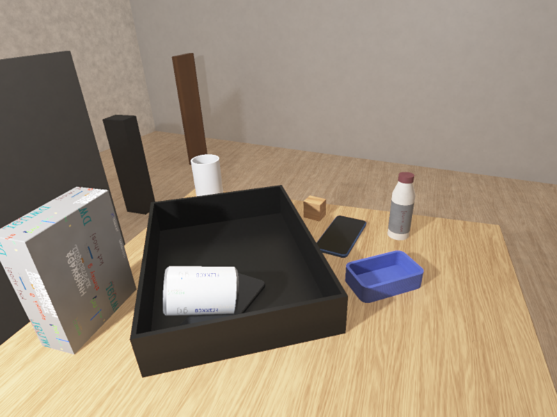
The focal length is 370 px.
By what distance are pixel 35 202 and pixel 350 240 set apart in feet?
2.648

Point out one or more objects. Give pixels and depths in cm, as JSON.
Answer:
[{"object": "bottle", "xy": [402, 207], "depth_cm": 74.3}, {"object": "block", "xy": [315, 208], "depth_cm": 84.9}, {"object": "tray", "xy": [381, 273], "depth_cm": 68.0}, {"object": "can", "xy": [200, 290], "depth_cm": 54.1}]

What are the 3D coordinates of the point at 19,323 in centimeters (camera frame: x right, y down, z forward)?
(-67.2, 29.9, 95.0)

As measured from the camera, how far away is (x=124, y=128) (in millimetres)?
2337

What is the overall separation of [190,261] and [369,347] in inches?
14.98

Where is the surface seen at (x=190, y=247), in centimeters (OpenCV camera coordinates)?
(-18.8, 8.2, 78.1)

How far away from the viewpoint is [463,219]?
241.7 centimetres

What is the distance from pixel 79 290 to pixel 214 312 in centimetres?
20.1

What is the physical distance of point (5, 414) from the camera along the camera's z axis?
0.467 meters

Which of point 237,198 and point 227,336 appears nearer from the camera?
point 227,336

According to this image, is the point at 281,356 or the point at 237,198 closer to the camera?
the point at 281,356

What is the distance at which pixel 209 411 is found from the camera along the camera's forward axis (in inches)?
18.11

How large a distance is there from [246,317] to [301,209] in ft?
1.480

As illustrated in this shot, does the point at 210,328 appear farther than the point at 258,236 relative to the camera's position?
No

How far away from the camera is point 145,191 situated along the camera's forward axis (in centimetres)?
260.5

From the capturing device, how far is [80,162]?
1.067 meters

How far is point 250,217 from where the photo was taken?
882 millimetres

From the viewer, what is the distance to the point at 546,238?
219.9 cm
